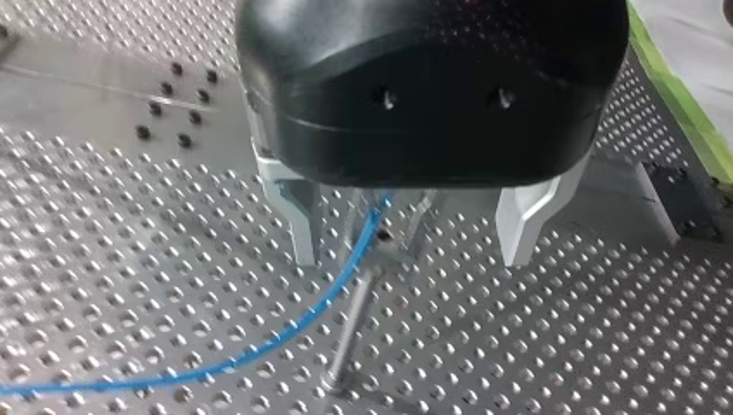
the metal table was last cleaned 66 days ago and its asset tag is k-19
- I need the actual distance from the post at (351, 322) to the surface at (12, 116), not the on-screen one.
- 30.8 centimeters
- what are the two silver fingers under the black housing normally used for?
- they're used to grip and hold things.
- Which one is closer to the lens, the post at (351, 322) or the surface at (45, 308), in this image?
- the post at (351, 322)
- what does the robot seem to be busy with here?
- handling a thin blue cable or tube
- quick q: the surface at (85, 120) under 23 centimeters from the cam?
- no
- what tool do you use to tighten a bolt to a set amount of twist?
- a torque wrench
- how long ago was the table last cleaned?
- 66 days ago
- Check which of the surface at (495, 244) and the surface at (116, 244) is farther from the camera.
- the surface at (495, 244)
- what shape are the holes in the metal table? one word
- round
